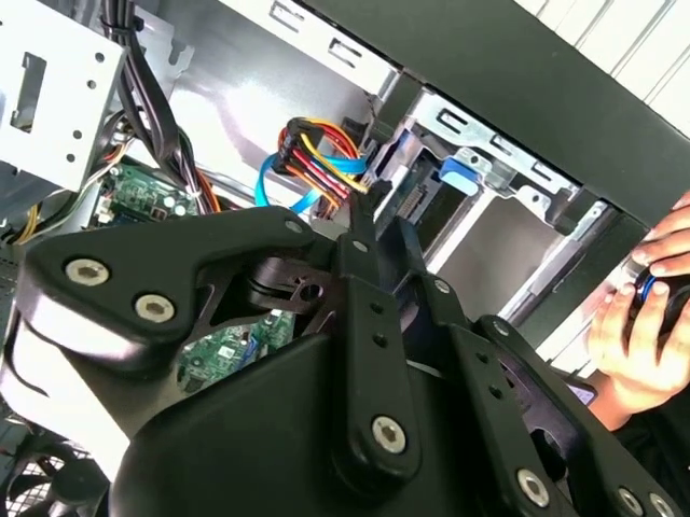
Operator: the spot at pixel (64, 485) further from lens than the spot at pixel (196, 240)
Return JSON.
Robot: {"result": true}
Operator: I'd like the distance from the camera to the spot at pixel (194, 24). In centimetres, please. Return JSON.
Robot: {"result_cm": 28.5}
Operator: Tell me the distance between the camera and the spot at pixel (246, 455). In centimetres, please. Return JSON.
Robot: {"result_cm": 6.1}
